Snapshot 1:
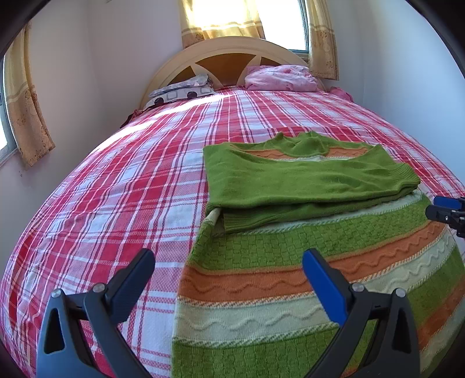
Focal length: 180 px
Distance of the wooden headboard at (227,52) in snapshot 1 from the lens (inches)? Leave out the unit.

44.2

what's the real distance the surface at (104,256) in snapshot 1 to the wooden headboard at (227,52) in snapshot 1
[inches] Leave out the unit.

63.4

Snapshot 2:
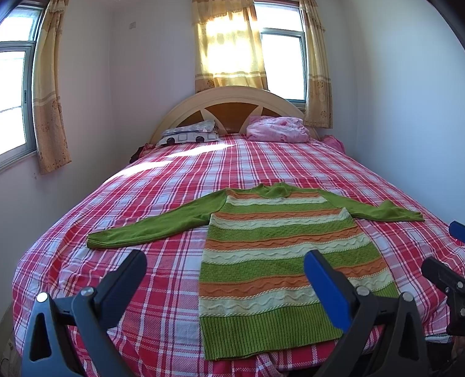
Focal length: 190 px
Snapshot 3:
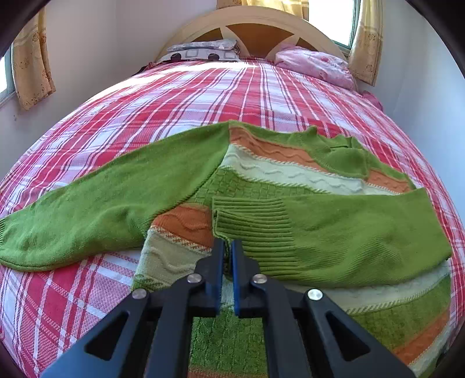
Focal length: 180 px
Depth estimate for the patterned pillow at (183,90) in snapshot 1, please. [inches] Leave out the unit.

43.5

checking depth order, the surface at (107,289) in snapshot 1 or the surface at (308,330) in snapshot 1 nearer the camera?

surface at (107,289) in snapshot 1

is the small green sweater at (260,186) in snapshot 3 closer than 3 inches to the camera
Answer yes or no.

No

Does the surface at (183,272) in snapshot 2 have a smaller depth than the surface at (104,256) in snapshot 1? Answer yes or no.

No

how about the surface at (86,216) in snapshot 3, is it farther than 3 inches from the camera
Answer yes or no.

Yes

